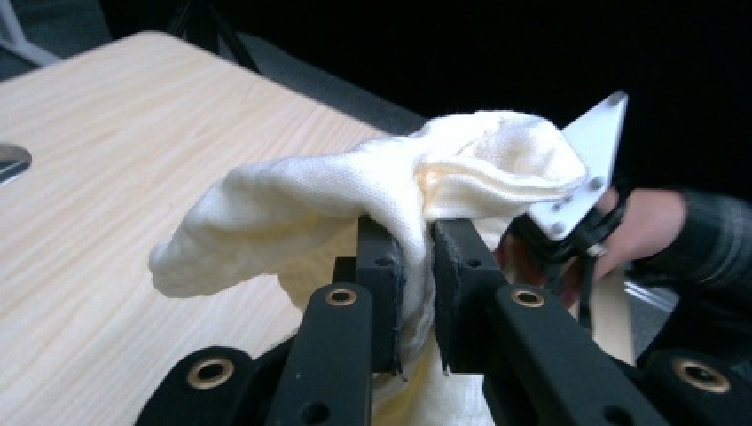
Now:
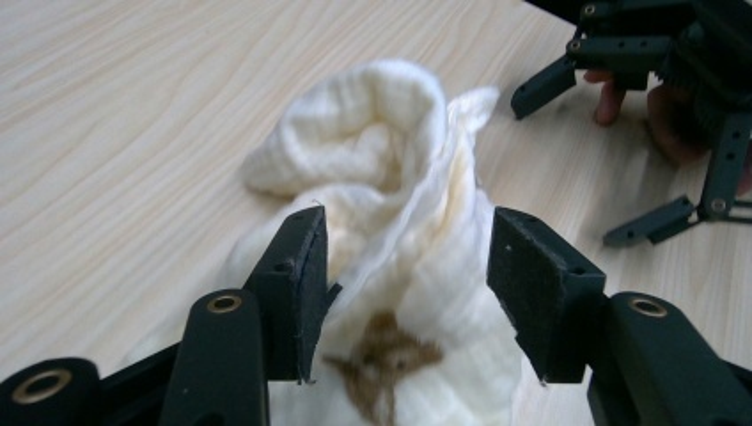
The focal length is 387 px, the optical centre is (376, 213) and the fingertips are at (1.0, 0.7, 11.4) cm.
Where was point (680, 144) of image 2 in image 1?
[530, 270]
